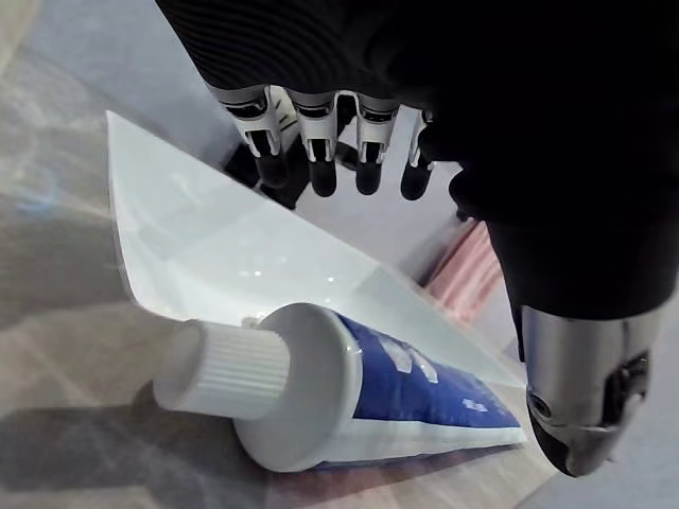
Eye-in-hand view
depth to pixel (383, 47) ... 6.1 cm
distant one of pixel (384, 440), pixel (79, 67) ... pixel (79, 67)
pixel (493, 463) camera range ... 21.0 cm
